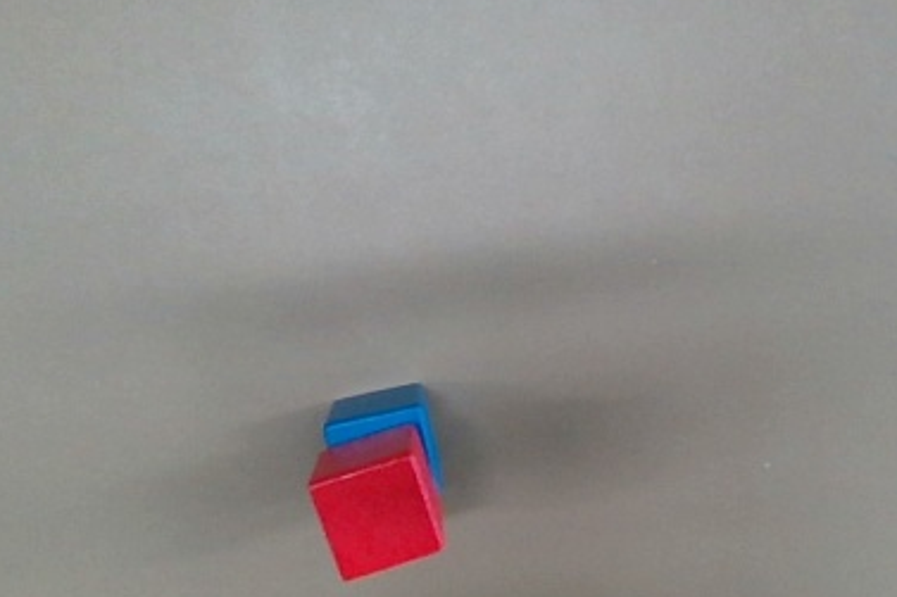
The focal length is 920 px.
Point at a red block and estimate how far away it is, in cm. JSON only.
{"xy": [374, 491], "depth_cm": 40.4}
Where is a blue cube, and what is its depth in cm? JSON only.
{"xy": [362, 415], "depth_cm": 45.6}
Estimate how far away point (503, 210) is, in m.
0.481
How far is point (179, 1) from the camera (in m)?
0.453
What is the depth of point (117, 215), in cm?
47.1
